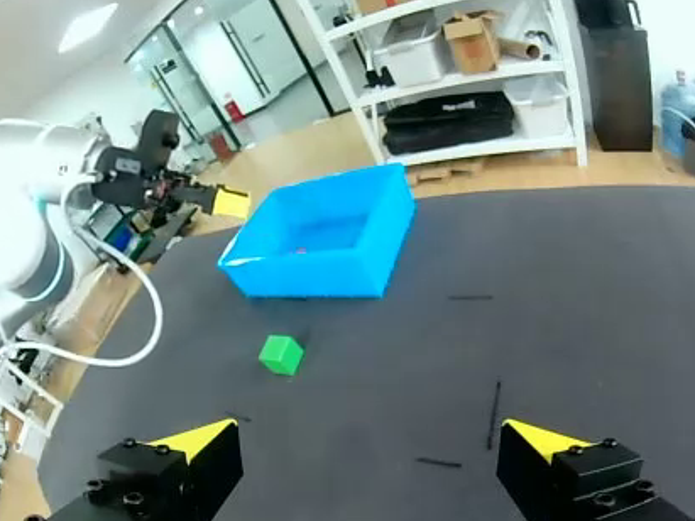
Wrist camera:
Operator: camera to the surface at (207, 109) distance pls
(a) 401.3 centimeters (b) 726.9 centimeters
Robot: (a)
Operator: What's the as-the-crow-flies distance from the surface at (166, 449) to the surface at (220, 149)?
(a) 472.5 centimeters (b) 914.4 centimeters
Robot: (a)
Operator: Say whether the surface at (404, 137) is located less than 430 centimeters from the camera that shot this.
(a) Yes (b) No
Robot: (a)
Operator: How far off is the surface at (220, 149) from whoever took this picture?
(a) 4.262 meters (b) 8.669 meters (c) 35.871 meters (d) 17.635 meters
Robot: (a)
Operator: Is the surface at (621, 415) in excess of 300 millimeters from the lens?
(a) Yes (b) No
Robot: (b)
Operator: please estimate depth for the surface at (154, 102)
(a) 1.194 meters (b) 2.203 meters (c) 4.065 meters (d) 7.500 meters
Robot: (c)
